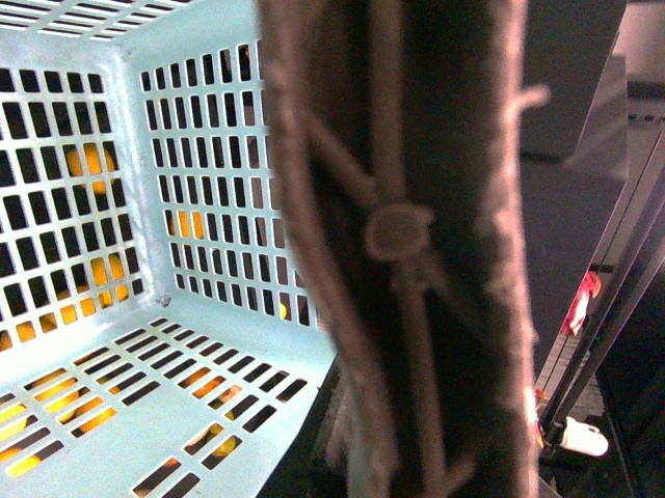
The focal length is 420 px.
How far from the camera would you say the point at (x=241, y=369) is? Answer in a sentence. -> The point at (x=241, y=369) lies at roughly 27.2 centimeters from the camera.
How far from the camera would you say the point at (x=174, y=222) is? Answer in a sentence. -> The point at (x=174, y=222) lies at roughly 31.9 centimeters from the camera.
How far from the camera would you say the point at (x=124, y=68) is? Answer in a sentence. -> The point at (x=124, y=68) lies at roughly 28.1 centimeters from the camera.
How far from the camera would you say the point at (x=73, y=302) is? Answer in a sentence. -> The point at (x=73, y=302) lies at roughly 28.7 centimeters from the camera.
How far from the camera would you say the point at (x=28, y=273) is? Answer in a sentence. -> The point at (x=28, y=273) lies at roughly 26.2 centimeters from the camera.
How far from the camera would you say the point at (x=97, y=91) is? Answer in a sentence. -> The point at (x=97, y=91) lies at roughly 27.9 centimeters from the camera.
